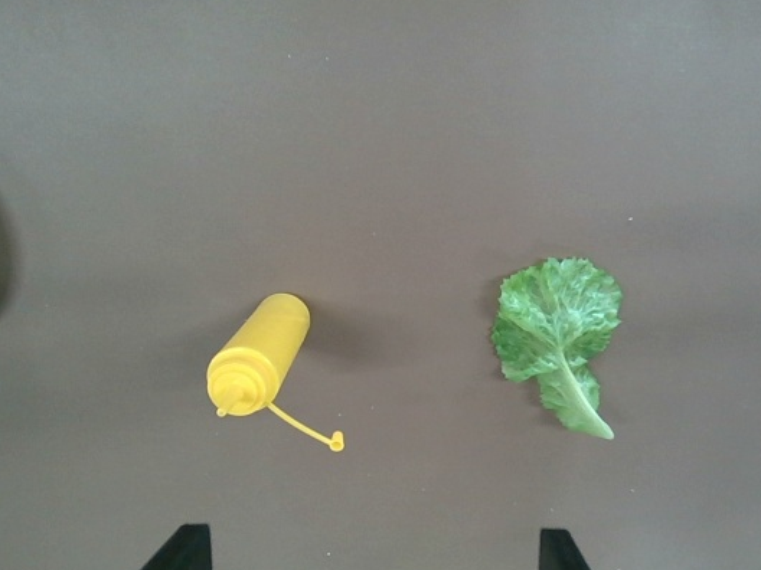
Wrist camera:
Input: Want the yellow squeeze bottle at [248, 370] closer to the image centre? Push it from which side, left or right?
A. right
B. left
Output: B
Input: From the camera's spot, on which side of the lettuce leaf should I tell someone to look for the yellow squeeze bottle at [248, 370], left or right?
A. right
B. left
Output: B
